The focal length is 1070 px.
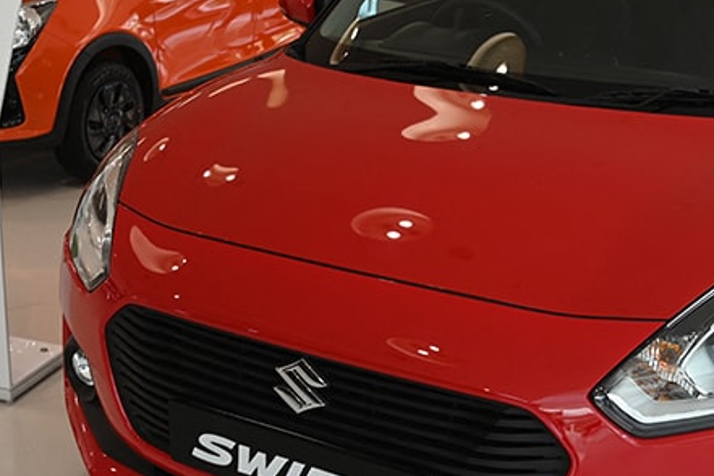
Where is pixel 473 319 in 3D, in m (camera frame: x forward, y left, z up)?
(1.49, -0.16, -0.11)

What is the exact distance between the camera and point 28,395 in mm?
2668

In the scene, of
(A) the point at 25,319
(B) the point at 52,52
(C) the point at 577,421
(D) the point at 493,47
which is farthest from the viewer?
(B) the point at 52,52

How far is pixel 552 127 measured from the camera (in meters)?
1.93

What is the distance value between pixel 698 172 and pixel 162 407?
37.8 inches

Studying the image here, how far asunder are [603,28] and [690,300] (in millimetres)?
931

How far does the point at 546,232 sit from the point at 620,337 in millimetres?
222

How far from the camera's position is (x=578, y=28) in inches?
89.7

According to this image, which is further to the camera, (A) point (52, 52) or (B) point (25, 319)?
(A) point (52, 52)

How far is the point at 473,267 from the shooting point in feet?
5.11

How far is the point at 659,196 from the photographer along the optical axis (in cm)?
170

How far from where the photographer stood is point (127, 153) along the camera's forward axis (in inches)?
79.2

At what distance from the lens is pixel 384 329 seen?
4.93ft

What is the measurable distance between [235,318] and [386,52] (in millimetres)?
935

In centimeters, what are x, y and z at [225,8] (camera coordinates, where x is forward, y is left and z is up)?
(487, 60, 105)

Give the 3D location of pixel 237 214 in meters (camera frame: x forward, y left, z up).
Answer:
(1.72, 0.19, 0.04)

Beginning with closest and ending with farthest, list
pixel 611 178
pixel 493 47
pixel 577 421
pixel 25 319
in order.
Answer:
pixel 577 421, pixel 611 178, pixel 493 47, pixel 25 319

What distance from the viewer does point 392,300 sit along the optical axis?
1.53m

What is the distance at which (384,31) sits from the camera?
2425mm

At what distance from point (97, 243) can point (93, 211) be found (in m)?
0.11

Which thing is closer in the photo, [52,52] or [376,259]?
[376,259]

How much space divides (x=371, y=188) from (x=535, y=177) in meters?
0.27

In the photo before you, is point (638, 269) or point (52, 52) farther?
point (52, 52)
